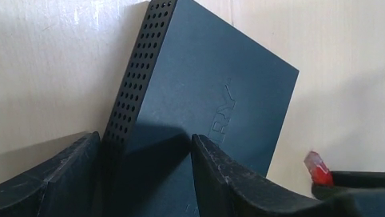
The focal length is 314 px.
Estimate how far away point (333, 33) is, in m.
0.24
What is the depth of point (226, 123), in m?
0.16
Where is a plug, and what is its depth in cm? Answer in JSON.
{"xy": [318, 168], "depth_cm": 24.9}
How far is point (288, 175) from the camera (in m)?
0.24
